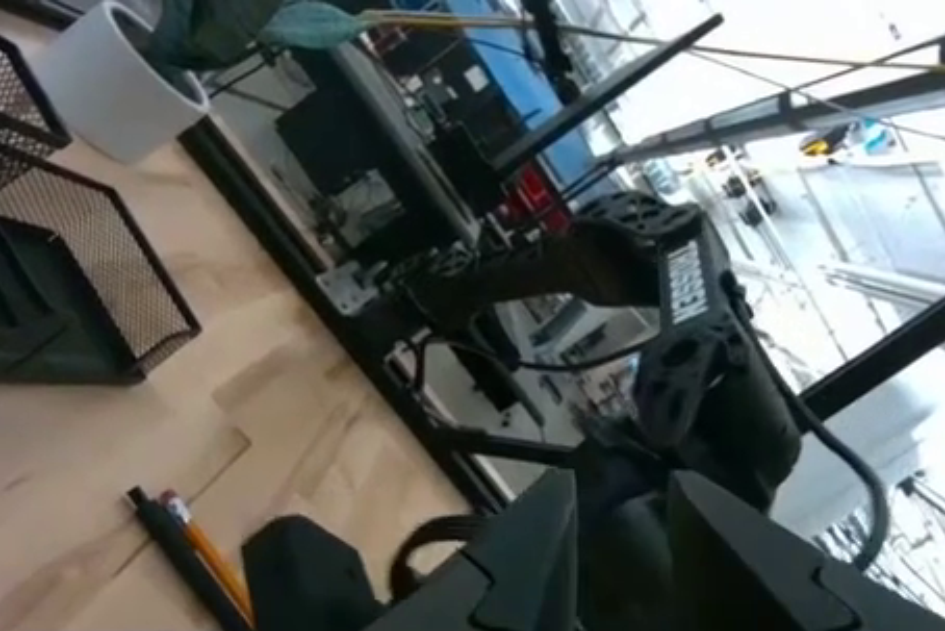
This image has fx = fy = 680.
The pencil at pixel (205, 548) lies to the gripper's left.
Judging by the wrist camera, the tool tip reaches alignment with the pencil at pixel (205, 548) by moving down.
Only counting the approach direction, the pencil at pixel (205, 548) is forward of the fingertip plane by 200 millimeters.
